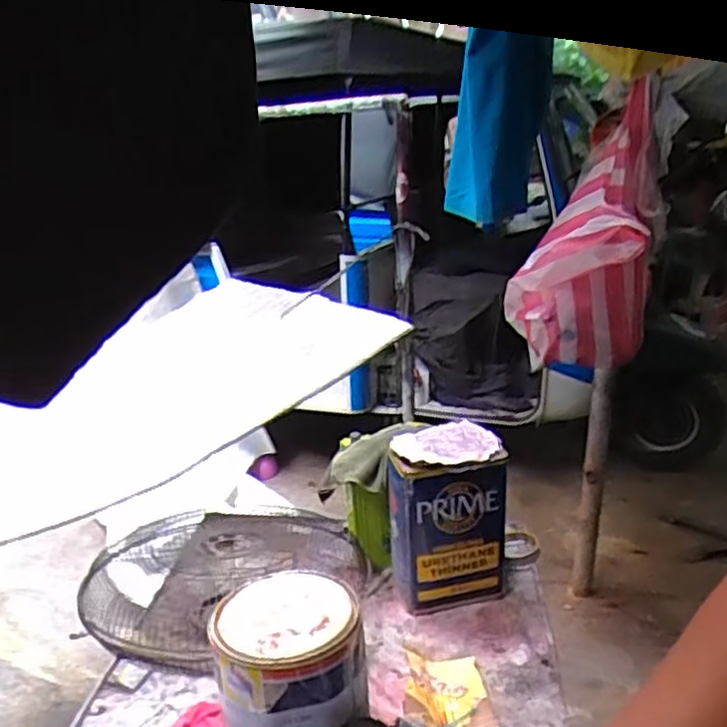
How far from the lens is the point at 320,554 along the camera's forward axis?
4.134ft

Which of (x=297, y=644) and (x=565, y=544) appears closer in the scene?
(x=297, y=644)

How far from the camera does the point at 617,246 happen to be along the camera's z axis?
62.90 inches

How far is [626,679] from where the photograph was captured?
1.894 m

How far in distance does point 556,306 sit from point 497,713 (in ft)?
3.425

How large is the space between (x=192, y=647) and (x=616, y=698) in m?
1.314

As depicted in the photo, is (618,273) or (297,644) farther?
(618,273)

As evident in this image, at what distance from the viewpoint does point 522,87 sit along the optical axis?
3.481 feet

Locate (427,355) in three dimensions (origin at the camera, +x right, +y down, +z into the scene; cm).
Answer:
(27.4, -3.6, 294.6)

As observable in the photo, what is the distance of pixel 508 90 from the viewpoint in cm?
102.8

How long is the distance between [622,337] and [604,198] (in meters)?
0.361

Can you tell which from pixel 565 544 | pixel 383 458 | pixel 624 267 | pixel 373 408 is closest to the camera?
pixel 383 458

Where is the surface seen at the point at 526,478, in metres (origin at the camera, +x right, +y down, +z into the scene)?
(0.642, 0.453, 2.724)

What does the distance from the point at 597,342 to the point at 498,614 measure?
2.970ft

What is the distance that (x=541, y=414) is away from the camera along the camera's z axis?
112.46 inches

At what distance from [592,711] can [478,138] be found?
1509mm

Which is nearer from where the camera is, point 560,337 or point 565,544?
point 560,337

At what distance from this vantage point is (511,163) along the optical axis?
1.112 metres

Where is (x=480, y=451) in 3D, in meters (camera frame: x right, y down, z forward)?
(0.174, 0.131, 1.030)

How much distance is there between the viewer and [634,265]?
1618 millimetres

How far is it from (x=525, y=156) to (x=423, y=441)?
51.1 centimetres

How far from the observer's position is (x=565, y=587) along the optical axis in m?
2.311

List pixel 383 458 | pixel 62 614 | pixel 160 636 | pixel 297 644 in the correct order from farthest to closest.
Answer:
pixel 62 614 → pixel 383 458 → pixel 160 636 → pixel 297 644
